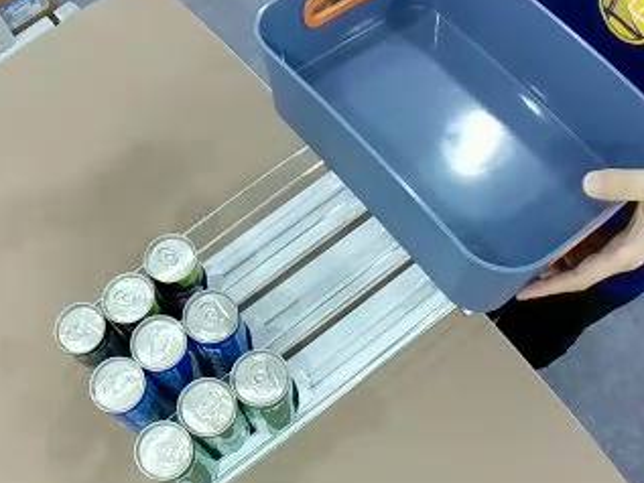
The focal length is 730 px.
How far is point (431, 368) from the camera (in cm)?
75.7
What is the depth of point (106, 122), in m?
0.91
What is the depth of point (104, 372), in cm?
64.7
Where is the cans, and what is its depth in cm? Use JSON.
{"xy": [169, 370], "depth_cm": 64.1}
